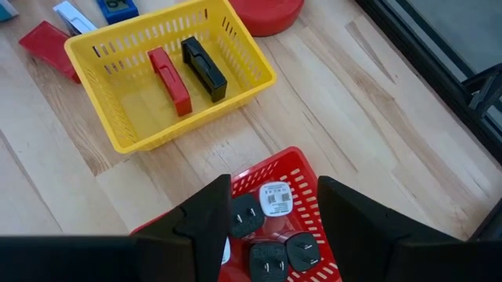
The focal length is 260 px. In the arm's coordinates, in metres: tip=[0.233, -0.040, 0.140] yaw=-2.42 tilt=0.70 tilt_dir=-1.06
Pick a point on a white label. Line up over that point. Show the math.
White label: at (274, 198)
Where the gripper would land: (241, 206)
Offset right in the image ≈ 0.029 m
Offset up in the image ≈ 0.008 m
Image right, in the arm's axes = (cos(yaw), sin(yaw)) = (cos(-2.42), sin(-2.42)) = (-0.751, -0.661)
Image up, in the arm's axes = (-sin(yaw), cos(yaw)) = (0.661, -0.751)
Move = offset right · image right + offset up · image up = 0.029 · (-0.751, -0.661) + 0.008 · (0.661, -0.751) = (-0.016, -0.025) m
New position = tip + move = (0.233, -0.040) + (-0.016, -0.025) = (0.217, -0.065) m
Distance to move = √((-0.016)² + (-0.025)²) = 0.030 m
Lined up before moving (within 0.02 m)? 0.030 ≥ 0.02, so no
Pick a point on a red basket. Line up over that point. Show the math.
Red basket: at (302, 169)
Where the gripper would land: (241, 206)
Offset right in the image ≈ 0.053 m
Offset up in the image ≈ 0.032 m
Image right, in the arm's axes = (cos(yaw), sin(yaw)) = (cos(-2.42), sin(-2.42)) = (-0.751, -0.661)
Image up, in the arm's axes = (-sin(yaw), cos(yaw)) = (0.661, -0.751)
Move = offset right · image right + offset up · image up = 0.053 · (-0.751, -0.661) + 0.032 · (0.661, -0.751) = (-0.019, -0.059) m
New position = tip + move = (0.233, -0.040) + (-0.019, -0.059) = (0.214, -0.099) m
Distance to move = √((-0.019)² + (-0.059)²) = 0.062 m
Lined up before moving (within 0.02 m)? 0.062 ≥ 0.02, so no
